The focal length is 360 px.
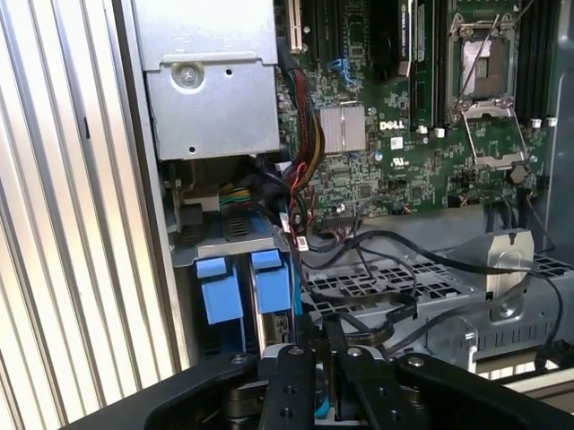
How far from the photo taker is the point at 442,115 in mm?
348

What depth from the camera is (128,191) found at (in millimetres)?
332

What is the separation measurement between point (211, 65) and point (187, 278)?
11.9cm

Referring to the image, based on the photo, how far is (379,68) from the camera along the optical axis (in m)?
0.302

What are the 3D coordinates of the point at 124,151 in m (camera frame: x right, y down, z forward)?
(-0.149, -0.062, 0.325)

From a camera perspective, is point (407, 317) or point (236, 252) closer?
point (236, 252)

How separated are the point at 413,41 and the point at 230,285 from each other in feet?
0.741

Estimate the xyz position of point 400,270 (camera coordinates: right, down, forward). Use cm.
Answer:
(12.2, 5.4, 38.0)

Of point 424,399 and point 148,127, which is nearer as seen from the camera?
point 424,399

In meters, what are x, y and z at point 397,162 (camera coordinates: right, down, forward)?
(0.113, -0.058, 0.360)

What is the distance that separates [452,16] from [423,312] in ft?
0.917

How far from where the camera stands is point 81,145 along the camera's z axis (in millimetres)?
316

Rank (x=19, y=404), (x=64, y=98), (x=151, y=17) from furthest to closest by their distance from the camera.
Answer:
1. (x=19, y=404)
2. (x=64, y=98)
3. (x=151, y=17)

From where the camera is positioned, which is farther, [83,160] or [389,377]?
[83,160]

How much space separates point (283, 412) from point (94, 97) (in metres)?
0.325

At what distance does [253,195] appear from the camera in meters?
0.281

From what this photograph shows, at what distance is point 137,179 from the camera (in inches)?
13.05

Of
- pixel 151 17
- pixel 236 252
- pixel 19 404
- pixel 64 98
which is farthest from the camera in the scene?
pixel 19 404

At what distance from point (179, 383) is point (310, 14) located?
0.315 metres

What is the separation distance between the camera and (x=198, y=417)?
9.1cm

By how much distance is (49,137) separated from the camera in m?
0.308

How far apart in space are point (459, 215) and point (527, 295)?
109 mm

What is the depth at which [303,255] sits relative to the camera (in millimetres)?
374
